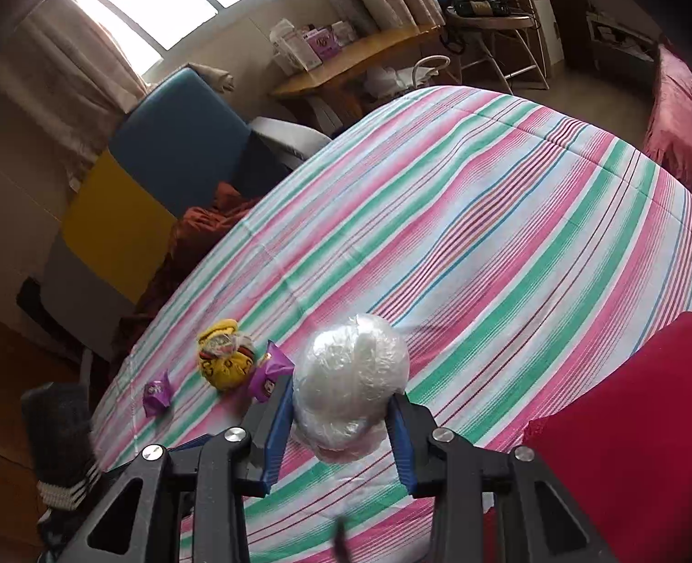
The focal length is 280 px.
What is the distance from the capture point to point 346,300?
24.8cm

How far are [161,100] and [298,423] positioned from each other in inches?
40.22

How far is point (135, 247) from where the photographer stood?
0.78 metres

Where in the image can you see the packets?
(271,371)

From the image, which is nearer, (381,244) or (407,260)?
(407,260)

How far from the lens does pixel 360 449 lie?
0.333 feet

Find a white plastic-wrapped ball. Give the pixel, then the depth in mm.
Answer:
[353, 367], 94 mm

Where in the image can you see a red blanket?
[678,124]

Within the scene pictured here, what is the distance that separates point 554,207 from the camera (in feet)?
0.62

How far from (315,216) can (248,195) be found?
2.126ft

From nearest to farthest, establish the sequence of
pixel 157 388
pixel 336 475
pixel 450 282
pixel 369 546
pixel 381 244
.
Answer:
pixel 369 546
pixel 336 475
pixel 450 282
pixel 381 244
pixel 157 388

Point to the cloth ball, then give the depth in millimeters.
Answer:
[225,355], 235 millimeters

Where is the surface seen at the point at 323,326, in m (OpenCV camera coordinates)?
(-0.020, 0.040, 0.246)

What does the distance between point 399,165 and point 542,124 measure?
0.20m

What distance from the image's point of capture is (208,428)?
0.814 feet

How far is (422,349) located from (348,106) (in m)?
0.77

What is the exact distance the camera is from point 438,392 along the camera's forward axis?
6.63 inches

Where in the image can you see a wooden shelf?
(353,55)

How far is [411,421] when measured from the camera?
0.264 ft

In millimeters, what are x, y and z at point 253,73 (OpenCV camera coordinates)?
(-377, -894, 904)

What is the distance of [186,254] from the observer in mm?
460

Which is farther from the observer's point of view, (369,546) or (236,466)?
(369,546)
